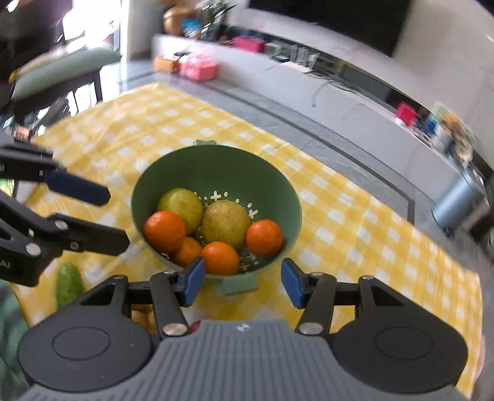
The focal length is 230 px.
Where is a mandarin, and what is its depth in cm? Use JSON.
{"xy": [265, 237], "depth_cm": 25.0}
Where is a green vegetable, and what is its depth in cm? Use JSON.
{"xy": [69, 282], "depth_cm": 19.7}
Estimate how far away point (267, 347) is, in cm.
4.6
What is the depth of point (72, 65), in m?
0.532
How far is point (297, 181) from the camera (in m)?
0.425
